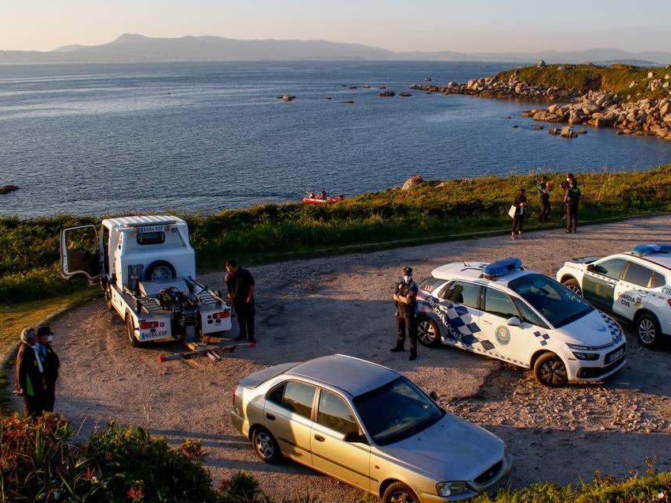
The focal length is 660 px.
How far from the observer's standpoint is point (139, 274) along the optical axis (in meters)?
14.6

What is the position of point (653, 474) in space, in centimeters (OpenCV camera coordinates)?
(384, 269, 773)

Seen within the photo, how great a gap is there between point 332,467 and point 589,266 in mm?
8652

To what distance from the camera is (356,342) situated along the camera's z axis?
527 inches

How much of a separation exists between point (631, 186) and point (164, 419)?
77.6ft

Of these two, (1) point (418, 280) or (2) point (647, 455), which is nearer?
(2) point (647, 455)

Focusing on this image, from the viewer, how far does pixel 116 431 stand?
7120 millimetres

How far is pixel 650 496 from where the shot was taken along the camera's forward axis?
600 cm

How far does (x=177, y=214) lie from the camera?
2745cm

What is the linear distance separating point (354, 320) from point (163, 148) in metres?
58.7

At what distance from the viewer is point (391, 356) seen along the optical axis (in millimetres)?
12611

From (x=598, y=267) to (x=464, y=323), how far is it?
396 cm

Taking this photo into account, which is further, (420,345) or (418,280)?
(418,280)

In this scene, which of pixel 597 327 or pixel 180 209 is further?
pixel 180 209

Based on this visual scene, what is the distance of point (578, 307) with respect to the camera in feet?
38.2

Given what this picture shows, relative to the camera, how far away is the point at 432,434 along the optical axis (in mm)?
7973

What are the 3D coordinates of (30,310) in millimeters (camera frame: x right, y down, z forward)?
(-7331, 1420, 16269)

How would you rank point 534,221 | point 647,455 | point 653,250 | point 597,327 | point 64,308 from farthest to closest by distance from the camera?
point 534,221
point 64,308
point 653,250
point 597,327
point 647,455

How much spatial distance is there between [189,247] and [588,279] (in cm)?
896

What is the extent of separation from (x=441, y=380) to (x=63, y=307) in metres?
9.55

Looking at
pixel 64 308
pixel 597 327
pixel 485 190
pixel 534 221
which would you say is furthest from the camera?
pixel 485 190

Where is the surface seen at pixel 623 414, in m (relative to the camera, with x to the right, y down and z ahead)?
(4.53, 2.55, 10.10)

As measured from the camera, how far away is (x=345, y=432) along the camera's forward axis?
7998mm
